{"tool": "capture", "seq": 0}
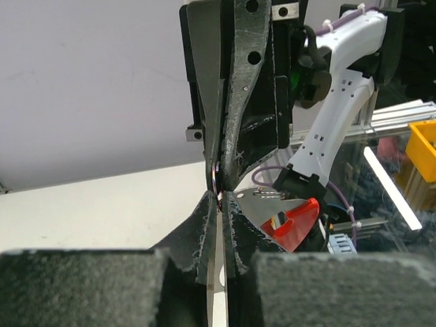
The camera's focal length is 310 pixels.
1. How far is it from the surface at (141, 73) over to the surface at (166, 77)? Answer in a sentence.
My estimate is 52 mm.
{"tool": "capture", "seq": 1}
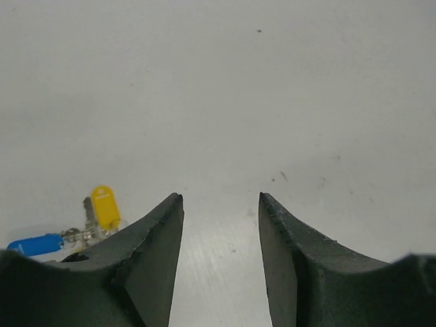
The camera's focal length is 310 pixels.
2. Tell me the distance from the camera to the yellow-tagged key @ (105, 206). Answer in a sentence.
I'd say 326 mm.
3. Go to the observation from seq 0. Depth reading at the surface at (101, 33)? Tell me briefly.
About 601 mm.
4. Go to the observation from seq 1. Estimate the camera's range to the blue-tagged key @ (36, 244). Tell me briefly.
Roughly 293 mm from the viewpoint.
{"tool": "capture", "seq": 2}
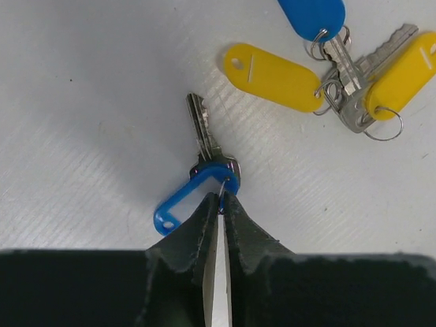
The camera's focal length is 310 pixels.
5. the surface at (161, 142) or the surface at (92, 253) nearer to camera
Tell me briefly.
Going with the surface at (92, 253).
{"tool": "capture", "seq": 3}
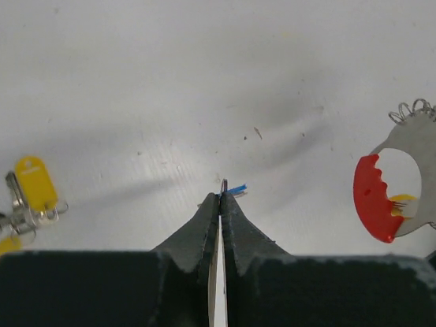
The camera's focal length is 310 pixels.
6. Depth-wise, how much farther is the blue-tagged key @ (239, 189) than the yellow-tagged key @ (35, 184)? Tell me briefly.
Estimated 64 mm.
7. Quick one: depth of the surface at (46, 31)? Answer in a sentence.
I'd say 269 mm.
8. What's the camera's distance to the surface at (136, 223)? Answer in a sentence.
The depth is 289 mm.
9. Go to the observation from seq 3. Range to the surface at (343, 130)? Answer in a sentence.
It's about 369 mm away.
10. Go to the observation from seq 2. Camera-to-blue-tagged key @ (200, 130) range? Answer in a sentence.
That's 139 mm.
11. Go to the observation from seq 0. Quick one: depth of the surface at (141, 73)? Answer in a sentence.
That's 666 mm.
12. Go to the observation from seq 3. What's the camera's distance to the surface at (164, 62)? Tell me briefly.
About 302 mm.
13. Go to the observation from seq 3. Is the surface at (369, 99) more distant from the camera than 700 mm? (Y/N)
N
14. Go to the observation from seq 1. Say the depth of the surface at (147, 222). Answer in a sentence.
It's about 104 mm away.
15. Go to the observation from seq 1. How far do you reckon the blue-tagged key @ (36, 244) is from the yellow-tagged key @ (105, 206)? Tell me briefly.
71 mm
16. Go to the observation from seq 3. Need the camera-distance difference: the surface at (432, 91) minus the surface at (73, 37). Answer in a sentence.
It's 146 mm farther away.
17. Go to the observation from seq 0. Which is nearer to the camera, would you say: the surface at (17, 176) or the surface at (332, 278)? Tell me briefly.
The surface at (332, 278).
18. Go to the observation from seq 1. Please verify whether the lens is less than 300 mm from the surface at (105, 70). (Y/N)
N
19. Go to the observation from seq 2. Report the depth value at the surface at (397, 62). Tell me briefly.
Close to 142 mm.
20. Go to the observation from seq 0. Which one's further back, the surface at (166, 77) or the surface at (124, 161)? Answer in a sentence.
That would be the surface at (124, 161).
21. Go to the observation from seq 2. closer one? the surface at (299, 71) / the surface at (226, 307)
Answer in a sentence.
The surface at (299, 71) is nearer.
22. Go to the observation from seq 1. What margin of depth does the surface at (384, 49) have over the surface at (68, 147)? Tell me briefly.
169 mm.
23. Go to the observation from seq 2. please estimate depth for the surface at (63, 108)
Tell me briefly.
Roughly 126 mm from the viewpoint.
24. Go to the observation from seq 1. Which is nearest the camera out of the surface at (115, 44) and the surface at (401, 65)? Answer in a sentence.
Pretty sure it's the surface at (115, 44).
